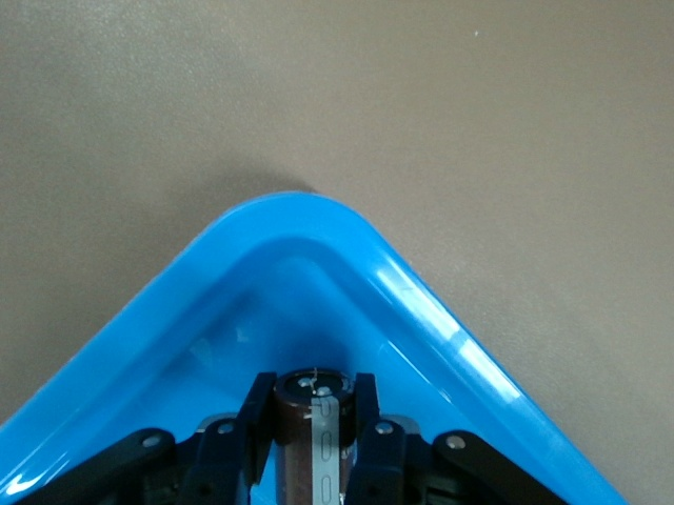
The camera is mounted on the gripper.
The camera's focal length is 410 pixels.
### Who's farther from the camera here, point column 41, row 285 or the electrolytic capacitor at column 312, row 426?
point column 41, row 285

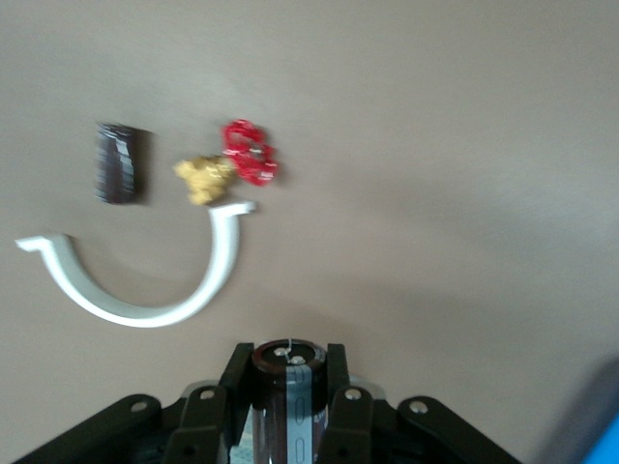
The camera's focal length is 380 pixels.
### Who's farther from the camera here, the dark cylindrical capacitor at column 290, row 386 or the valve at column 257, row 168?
the valve

